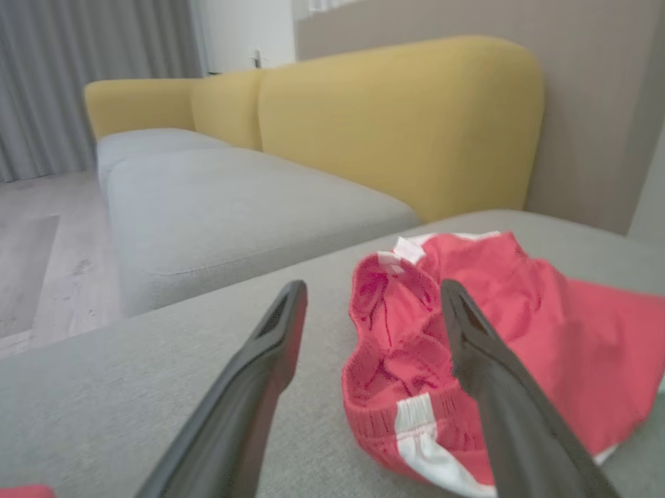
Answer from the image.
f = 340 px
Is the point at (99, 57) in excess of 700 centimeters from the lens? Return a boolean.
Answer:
False
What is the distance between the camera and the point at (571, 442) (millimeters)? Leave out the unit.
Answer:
55
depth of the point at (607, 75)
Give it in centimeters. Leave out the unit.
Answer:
66.3
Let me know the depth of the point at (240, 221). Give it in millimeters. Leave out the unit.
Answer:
616
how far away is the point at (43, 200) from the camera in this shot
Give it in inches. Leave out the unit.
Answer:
86.4
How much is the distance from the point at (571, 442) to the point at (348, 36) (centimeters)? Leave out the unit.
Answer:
160.0
